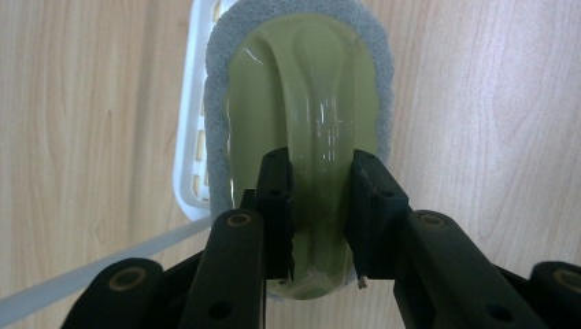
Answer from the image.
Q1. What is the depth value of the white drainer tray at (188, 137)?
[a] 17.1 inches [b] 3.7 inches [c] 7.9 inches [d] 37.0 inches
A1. c

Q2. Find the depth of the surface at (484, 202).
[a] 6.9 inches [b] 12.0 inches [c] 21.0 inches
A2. a

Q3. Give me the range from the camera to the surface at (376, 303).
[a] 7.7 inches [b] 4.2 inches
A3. a

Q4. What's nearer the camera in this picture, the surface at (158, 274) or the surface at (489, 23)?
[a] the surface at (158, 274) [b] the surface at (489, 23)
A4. a

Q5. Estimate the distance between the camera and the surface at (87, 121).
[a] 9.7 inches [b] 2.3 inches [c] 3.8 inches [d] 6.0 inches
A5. a

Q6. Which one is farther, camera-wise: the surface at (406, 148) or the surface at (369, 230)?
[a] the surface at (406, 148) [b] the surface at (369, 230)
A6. a

